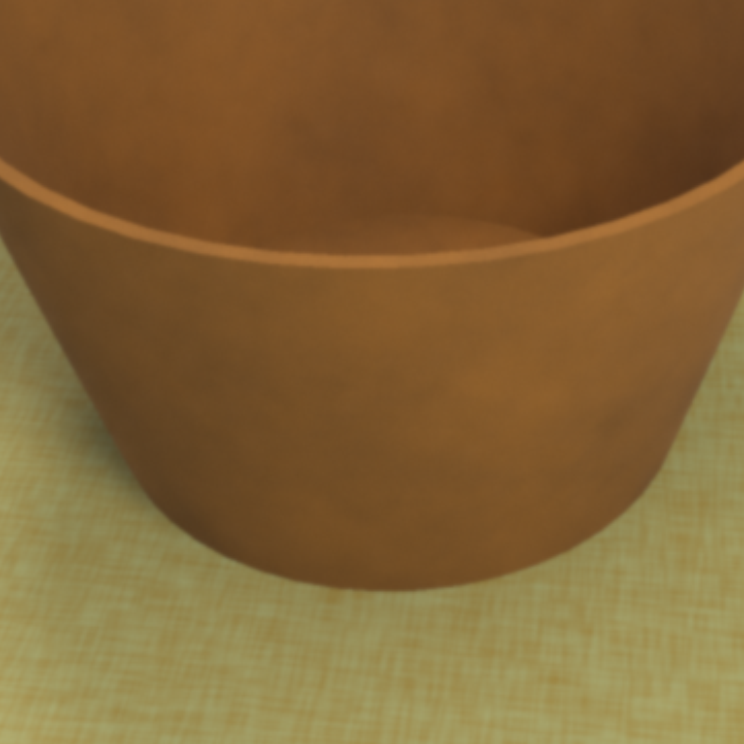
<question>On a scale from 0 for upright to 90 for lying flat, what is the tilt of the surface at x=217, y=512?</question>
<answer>15 degrees</answer>
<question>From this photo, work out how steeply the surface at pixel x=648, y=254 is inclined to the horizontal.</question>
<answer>77 degrees</answer>
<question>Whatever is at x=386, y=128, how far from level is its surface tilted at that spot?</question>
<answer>75 degrees</answer>
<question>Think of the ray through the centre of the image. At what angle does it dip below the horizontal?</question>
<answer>39 degrees</answer>
